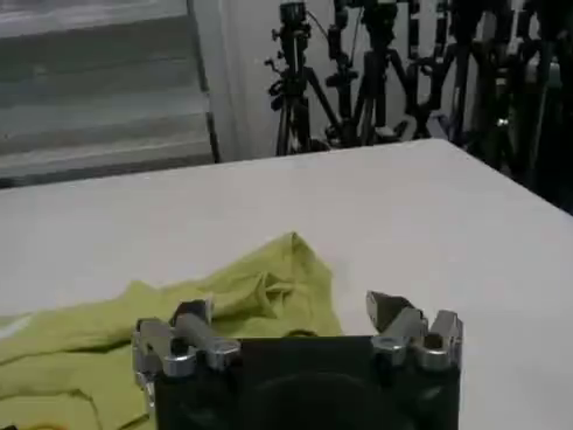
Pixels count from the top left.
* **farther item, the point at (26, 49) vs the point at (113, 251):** point at (26, 49)
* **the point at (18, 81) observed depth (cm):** 138.5
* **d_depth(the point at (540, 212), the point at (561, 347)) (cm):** 17.0
